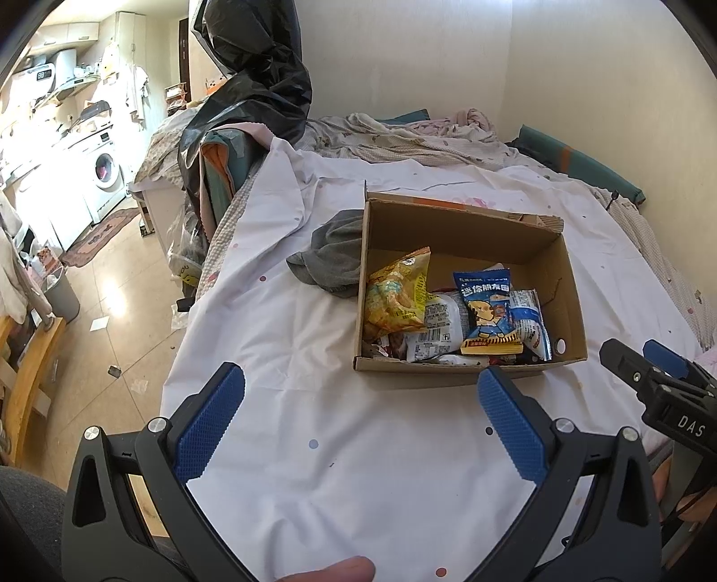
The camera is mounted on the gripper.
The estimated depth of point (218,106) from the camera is 669 millimeters.
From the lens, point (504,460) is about 231 millimeters away.
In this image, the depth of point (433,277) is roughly 383 millimeters.
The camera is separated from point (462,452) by 244 millimeters.
